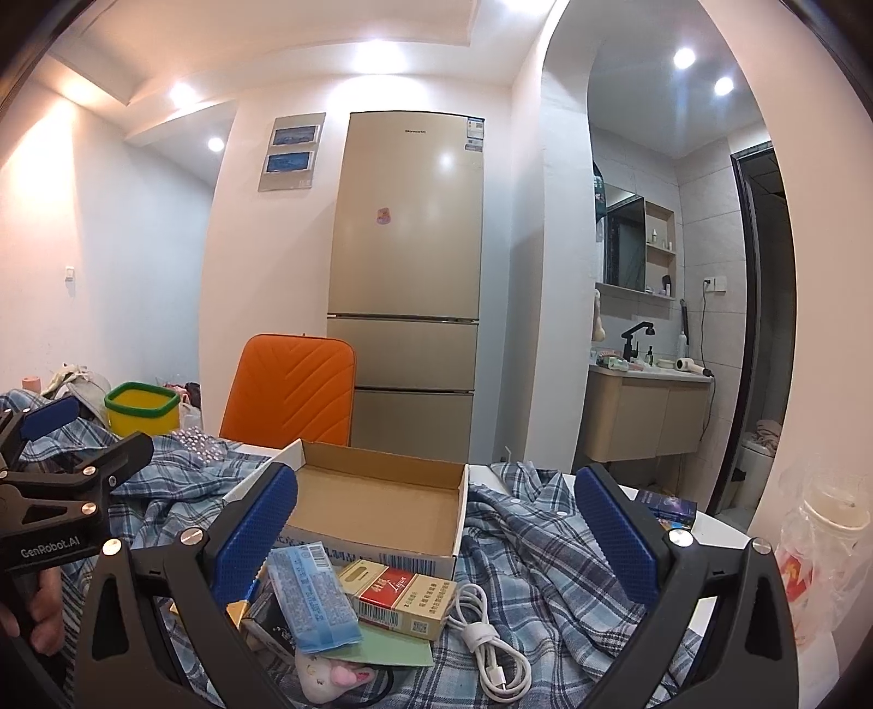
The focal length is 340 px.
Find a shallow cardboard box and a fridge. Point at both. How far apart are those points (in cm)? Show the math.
Shallow cardboard box: at (395, 510), depth ≈ 36.9 cm
Fridge: at (407, 225), depth ≈ 107.0 cm
Difference across the image ≈ 65.6 cm
Depth difference = 107.0 − 36.9 = 70.1 cm
Straight-line distance = √(difference across the image² + depth difference²) = √(65.6² + 70.1²) = 96.0 cm
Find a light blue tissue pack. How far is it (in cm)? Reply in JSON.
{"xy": [316, 609], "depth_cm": 15.2}
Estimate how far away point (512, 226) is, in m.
1.586
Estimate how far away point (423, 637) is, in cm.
17.2
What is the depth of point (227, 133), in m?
1.745
